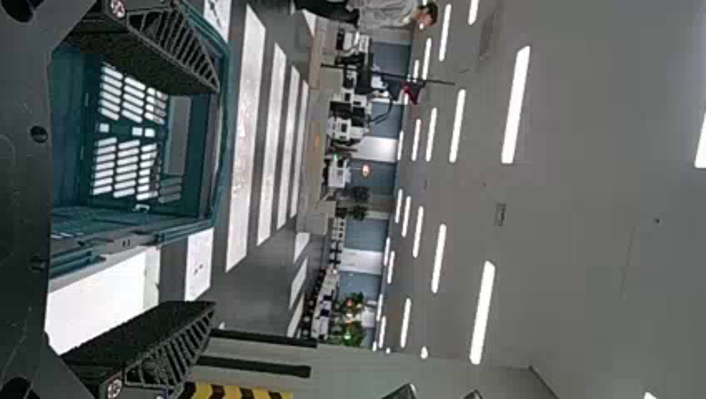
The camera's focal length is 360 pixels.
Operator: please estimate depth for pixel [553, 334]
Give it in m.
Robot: 2.778 m
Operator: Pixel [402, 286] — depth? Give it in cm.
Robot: 1005.3 cm
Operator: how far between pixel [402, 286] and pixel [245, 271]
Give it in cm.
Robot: 695.6 cm
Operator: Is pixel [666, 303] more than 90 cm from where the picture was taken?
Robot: yes
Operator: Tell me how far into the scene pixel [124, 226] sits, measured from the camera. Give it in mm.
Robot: 299 mm
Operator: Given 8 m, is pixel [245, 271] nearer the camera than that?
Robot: yes
